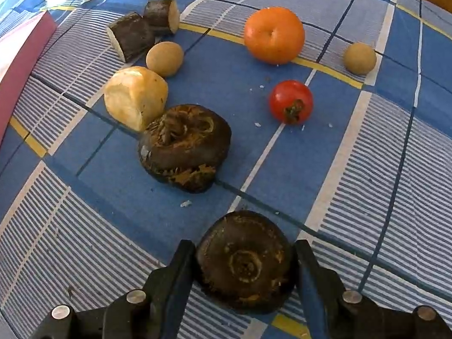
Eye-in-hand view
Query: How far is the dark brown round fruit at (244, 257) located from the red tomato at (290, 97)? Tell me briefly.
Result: Best guess: 8.7 centimetres.
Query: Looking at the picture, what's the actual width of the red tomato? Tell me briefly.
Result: Maybe 2.5 centimetres.
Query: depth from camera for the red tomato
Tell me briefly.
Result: That's 13.7 centimetres.
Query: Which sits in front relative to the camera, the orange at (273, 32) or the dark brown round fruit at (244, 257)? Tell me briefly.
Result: That would be the dark brown round fruit.
